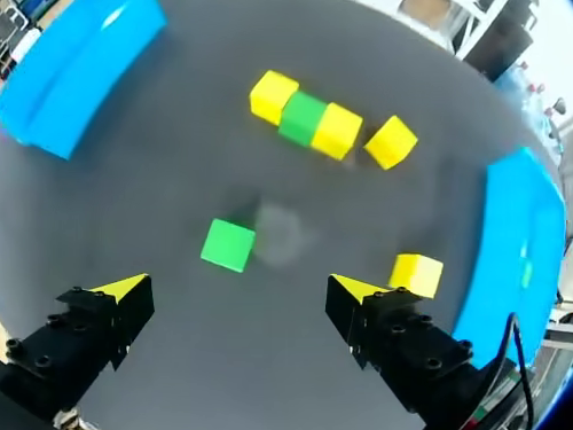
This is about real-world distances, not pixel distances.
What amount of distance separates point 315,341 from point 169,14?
0.415m

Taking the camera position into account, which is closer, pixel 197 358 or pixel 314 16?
pixel 197 358

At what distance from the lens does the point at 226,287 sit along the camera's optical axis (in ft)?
0.593

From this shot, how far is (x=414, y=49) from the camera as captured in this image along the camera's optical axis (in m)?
0.233

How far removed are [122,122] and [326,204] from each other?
213mm

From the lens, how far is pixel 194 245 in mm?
183

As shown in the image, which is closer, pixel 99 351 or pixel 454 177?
pixel 99 351

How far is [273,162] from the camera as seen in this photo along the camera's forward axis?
0.197 m

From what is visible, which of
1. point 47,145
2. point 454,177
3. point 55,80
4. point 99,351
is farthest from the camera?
point 454,177

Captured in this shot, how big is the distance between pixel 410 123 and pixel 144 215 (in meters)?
0.270

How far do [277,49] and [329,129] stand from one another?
122 mm

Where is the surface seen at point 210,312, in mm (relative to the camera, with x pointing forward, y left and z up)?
(177, 58, -79)

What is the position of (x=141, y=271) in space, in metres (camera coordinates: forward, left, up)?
(0.175, 0.120, -0.051)

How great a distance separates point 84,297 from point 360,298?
0.338 feet

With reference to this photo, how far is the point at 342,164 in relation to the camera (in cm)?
20.1

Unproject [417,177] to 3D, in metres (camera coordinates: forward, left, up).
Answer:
(0.206, -0.127, 0.033)

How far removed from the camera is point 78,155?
181 mm

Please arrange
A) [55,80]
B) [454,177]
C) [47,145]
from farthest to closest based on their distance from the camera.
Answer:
[454,177]
[47,145]
[55,80]

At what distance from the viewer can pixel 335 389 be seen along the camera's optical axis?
176 millimetres

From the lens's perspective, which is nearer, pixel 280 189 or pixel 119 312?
pixel 119 312

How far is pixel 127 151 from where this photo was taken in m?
0.187

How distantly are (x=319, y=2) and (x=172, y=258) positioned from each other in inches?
13.99

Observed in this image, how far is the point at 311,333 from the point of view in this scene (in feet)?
0.595
